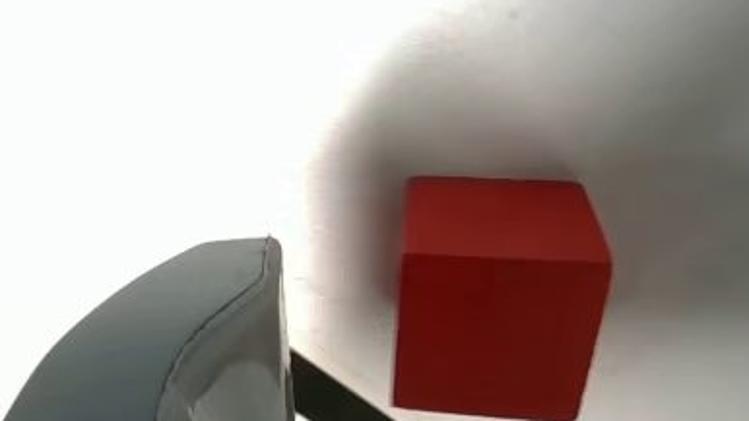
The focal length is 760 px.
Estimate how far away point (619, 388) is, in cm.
20.2
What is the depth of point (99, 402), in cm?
8.8
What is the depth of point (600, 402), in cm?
20.5
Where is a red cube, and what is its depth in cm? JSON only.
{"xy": [503, 284], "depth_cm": 14.6}
